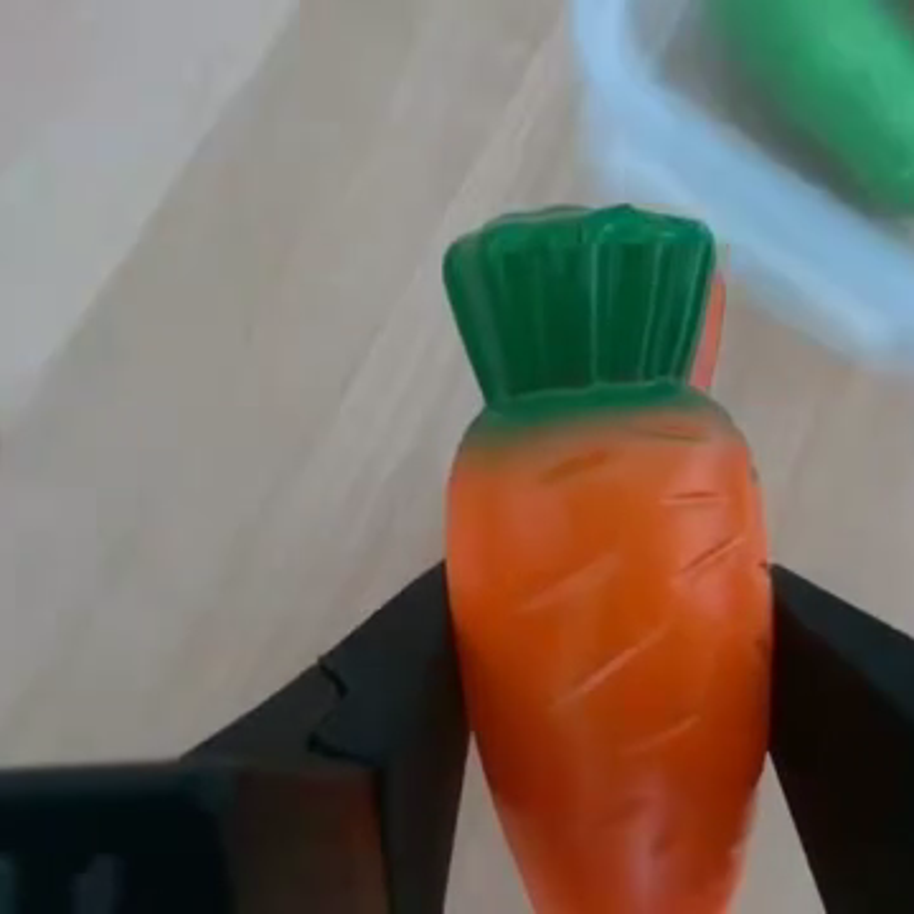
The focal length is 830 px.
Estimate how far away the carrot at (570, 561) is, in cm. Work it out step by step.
True size ~ 3.5 cm
Edge pixels: (447, 562), (765, 560)
Size in pixels = sqrt((765 - 447)**2 + (562 - 560)**2) = 318 px
Depth = focal length * true size / size in pixels = 830 * 3.5 / 318 = 9.1 cm
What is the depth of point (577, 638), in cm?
8.5
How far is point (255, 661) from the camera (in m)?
0.15
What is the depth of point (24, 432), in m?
0.14
